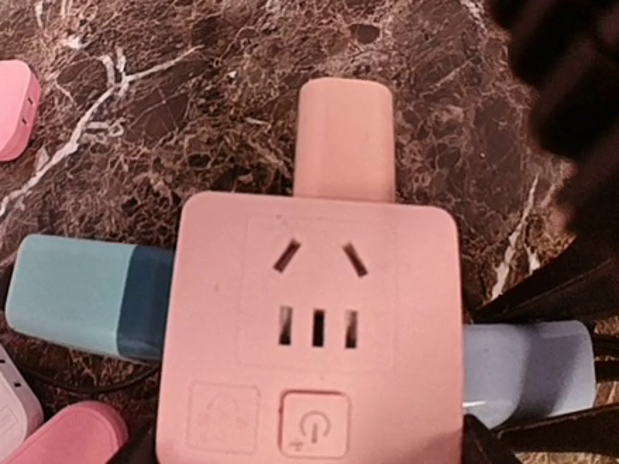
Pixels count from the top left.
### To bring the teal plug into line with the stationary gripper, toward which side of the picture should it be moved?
right

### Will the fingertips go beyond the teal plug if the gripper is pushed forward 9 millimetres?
no

